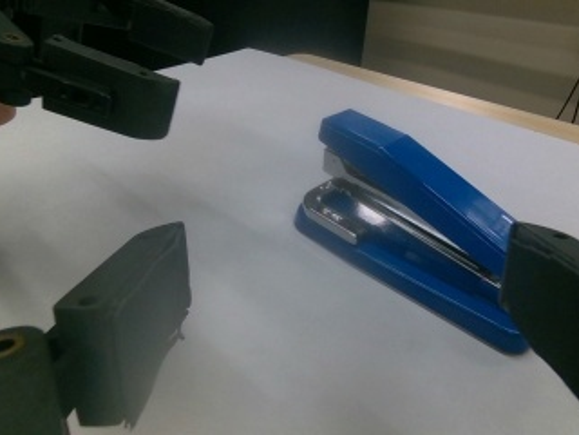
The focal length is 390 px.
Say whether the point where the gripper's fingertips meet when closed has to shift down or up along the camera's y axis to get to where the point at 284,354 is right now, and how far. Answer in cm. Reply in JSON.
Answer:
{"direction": "down", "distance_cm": 5.0}

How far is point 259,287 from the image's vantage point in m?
0.192

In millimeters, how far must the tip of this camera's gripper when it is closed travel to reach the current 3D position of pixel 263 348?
75

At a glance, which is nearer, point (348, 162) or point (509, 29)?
point (348, 162)

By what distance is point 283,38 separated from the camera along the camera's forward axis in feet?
3.304

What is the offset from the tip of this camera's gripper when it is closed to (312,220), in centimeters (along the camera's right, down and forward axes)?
(-0.2, -0.5, 10.5)

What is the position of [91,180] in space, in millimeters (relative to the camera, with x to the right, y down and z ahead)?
(-137, -26, 279)

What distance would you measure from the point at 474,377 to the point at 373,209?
8.9 centimetres

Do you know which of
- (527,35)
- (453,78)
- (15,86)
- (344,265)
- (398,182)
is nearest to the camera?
(15,86)

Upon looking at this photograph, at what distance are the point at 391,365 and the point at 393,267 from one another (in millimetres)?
48

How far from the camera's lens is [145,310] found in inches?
2.92

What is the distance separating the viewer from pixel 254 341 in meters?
0.167

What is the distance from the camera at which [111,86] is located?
128 mm

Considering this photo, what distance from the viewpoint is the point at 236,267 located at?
0.204 meters

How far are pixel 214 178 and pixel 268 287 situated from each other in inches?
4.41

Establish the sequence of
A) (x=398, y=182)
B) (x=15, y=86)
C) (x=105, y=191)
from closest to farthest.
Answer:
(x=15, y=86)
(x=398, y=182)
(x=105, y=191)

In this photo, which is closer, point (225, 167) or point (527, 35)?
point (225, 167)

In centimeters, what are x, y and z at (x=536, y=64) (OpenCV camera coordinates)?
(77.9, -48.2, 119.2)

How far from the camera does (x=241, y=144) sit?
0.318 metres

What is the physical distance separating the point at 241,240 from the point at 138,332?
151 mm

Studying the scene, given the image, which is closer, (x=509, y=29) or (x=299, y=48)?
(x=299, y=48)

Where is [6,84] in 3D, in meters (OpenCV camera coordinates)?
(-0.084, -0.039, 0.120)

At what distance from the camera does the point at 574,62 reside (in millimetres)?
1125

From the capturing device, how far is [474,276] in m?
0.168

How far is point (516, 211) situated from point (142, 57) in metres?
0.763

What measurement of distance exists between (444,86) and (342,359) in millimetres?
1484

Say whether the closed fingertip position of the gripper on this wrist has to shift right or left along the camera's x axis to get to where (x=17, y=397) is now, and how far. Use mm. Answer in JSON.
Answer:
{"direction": "left", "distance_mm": 48}
